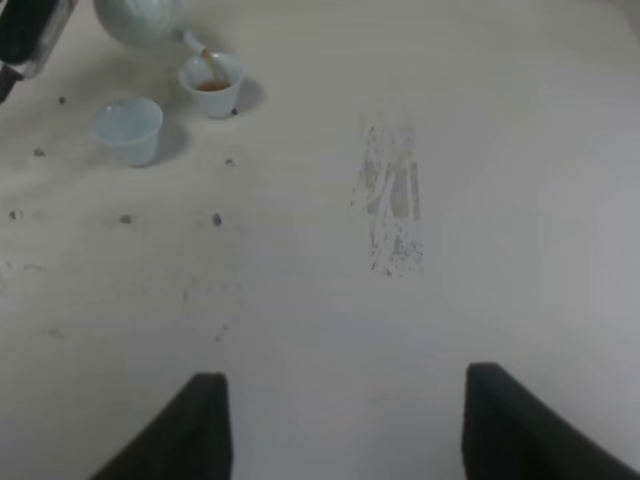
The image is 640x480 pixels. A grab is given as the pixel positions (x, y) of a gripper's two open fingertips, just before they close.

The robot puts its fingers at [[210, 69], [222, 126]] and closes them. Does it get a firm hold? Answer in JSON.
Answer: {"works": true}

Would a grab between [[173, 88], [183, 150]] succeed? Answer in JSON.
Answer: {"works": false, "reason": "slips"}

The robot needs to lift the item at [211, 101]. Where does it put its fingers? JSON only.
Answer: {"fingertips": [[172, 104], [259, 92]]}

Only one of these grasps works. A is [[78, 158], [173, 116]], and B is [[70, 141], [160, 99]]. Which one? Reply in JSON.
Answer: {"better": "A", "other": "slips"}

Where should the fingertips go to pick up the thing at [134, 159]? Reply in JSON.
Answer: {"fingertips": [[88, 159], [181, 135]]}

